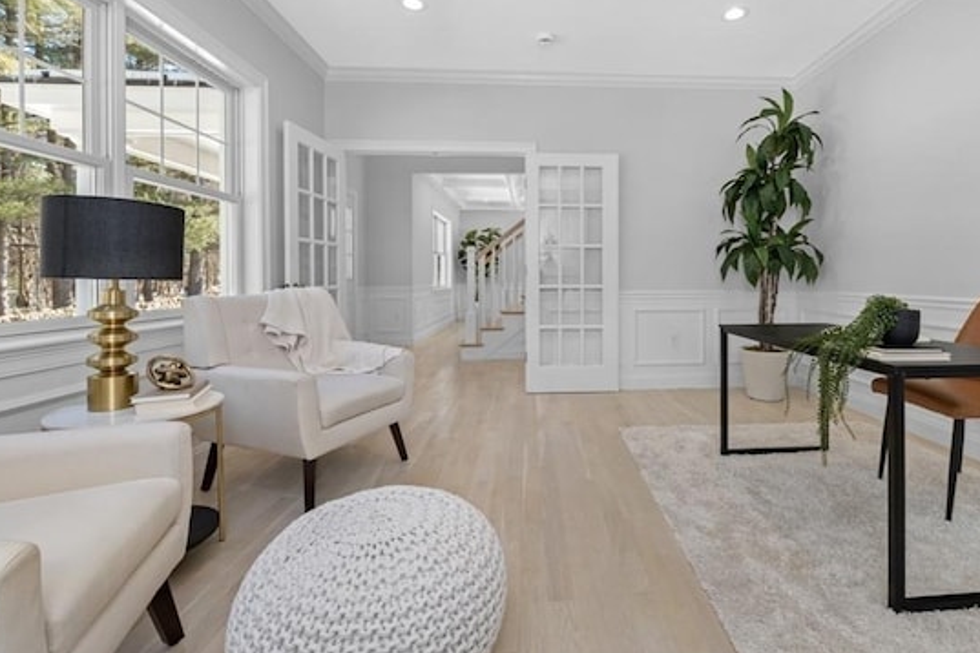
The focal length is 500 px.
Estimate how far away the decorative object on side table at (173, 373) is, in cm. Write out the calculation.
Endpoints: (145, 374), (194, 374)
Actual span ≈ 16.9 cm
Span in pixels = 194 - 145 = 49 px
Distance from the camera = focal length * actual span / span in pixels = 500 * 16.9 / 49 = 172.4 cm
